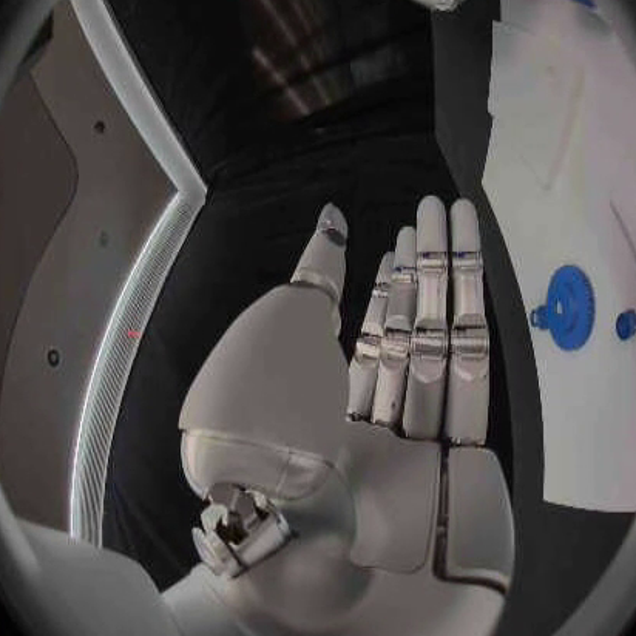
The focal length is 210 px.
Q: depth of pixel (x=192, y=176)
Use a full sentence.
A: In this image, the depth of pixel (x=192, y=176) is roughly 121.9 cm.
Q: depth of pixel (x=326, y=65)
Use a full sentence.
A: In this image, the depth of pixel (x=326, y=65) is roughly 71.9 cm.
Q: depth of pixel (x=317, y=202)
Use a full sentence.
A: In this image, the depth of pixel (x=317, y=202) is roughly 98.6 cm.
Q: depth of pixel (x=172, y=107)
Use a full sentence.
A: In this image, the depth of pixel (x=172, y=107) is roughly 85.2 cm.
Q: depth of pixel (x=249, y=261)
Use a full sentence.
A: In this image, the depth of pixel (x=249, y=261) is roughly 99.2 cm.
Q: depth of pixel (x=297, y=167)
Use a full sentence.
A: In this image, the depth of pixel (x=297, y=167) is roughly 116.7 cm.
